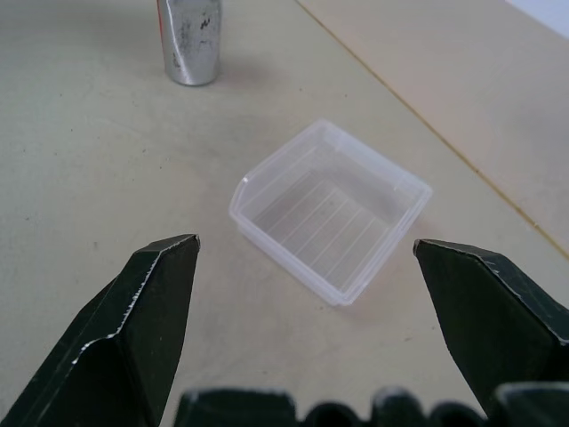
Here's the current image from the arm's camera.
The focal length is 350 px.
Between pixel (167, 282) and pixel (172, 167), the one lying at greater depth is pixel (172, 167).
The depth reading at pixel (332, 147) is 305 millimetres.
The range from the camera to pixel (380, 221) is 287 millimetres.
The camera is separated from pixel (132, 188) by 271 millimetres.
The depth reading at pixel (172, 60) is 314 millimetres.
